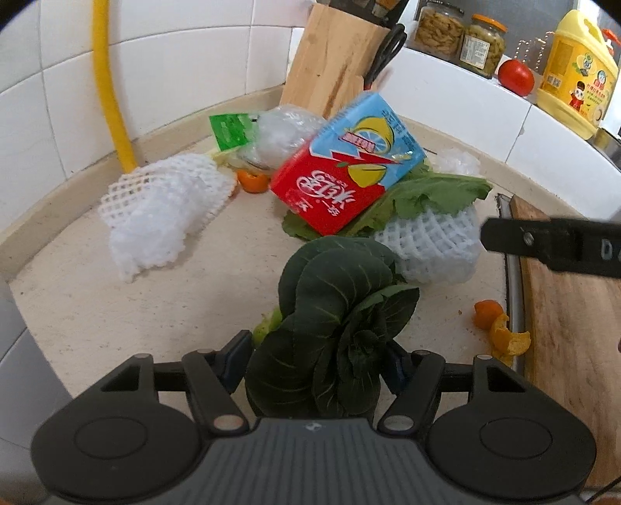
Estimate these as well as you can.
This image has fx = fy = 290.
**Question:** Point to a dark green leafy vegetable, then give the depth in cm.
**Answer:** (x=334, y=311), 9 centimeters

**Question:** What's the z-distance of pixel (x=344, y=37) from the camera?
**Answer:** 30 centimeters

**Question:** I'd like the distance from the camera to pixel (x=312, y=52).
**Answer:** 34 centimeters

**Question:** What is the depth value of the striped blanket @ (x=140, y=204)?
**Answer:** I don't see a striped blanket.

